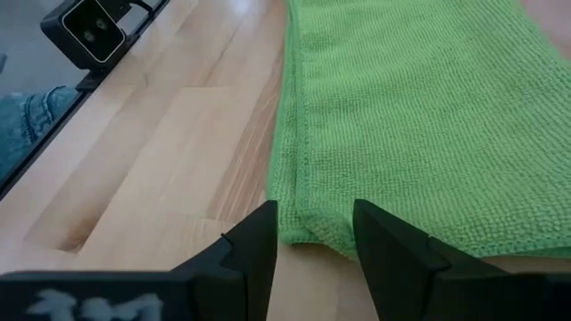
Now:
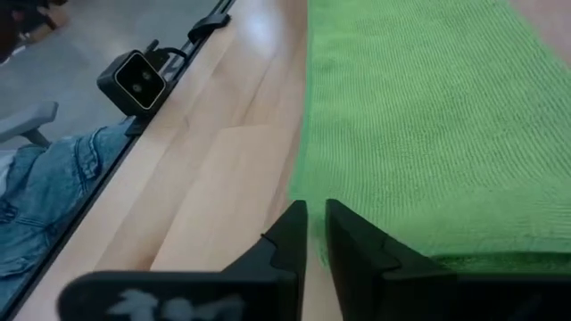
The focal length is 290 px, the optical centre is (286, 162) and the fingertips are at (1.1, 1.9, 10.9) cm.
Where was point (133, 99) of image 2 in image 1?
[85, 49]
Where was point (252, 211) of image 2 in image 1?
[205, 177]
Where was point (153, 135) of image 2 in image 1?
[108, 92]
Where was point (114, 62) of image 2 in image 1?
[62, 5]
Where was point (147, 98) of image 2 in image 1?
[102, 50]
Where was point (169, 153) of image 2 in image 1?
[122, 112]
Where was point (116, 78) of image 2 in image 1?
[63, 23]
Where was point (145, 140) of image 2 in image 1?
[98, 96]
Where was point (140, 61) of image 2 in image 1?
[94, 6]
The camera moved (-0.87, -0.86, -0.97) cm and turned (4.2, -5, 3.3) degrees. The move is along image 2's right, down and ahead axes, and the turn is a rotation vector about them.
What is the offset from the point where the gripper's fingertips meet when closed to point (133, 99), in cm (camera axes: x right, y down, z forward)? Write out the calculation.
Match in image 1: (85, 49)
Lens distortion: small, but there's too little parallax to triangulate reliably
Depth ≈ 27.0 cm
Right of the camera = (x − centre x) × depth / focal length = (133 − 286) × 27.0 / 290 = -14.2 cm
Down from the camera = (y − centre y) × depth / focal length = (99 − 162) × 27.0 / 290 = -5.9 cm
From the fingertips = (right, down, depth) − fingertips = (-14.2, -5.9, 27.0) − (1.1, 1.9, 10.9) = (-15.3, -7.8, 16.1) cm
If I closed now, would that point be between the fingertips? no
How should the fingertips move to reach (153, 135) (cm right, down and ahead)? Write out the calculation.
Match in image 1: (108, 92)
Lens distortion: small, but there's too little parallax to triangulate reliably
Depth ≈ 26.9 cm
Right of the camera = (x − centre x) × depth / focal length = (153 − 286) × 26.9 / 290 = -12.3 cm
Down from the camera = (y − centre y) × depth / focal length = (135 − 162) × 26.9 / 290 = -2.5 cm
From the fingertips = (right, down, depth) − fingertips = (-12.3, -2.5, 26.9) − (1.1, 1.9, 10.9) = (-13.4, -4.4, 16.0) cm
If I closed now, would that point be between the fingertips? no
